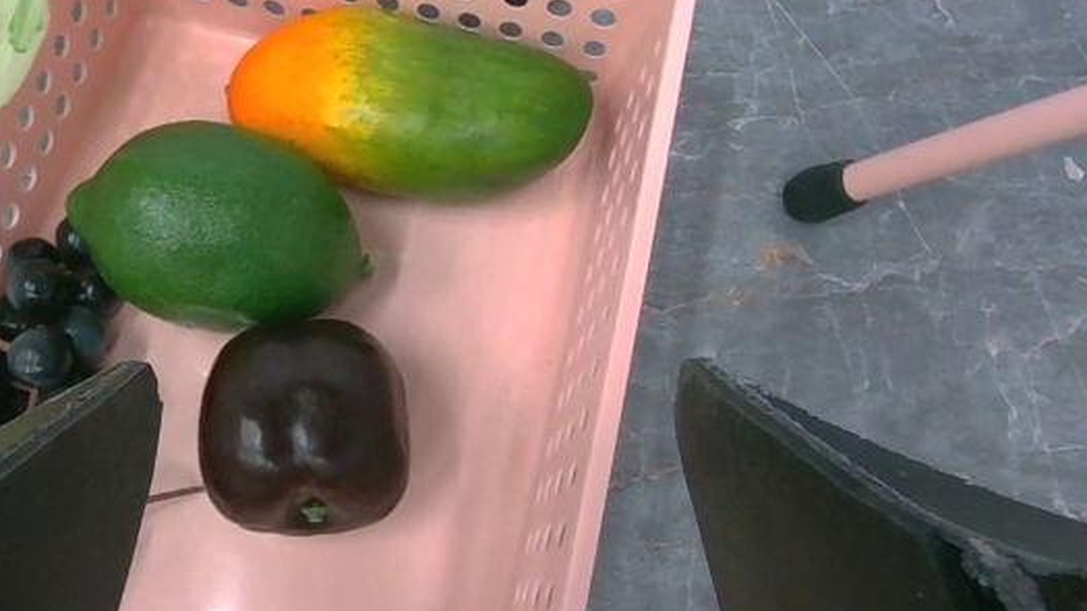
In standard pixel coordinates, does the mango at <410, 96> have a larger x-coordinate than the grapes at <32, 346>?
yes
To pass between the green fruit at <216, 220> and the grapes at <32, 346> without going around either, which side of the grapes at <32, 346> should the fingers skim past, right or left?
right
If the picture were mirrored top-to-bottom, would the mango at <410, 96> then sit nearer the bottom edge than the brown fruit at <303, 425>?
yes
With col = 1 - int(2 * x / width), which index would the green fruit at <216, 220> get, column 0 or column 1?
column 1
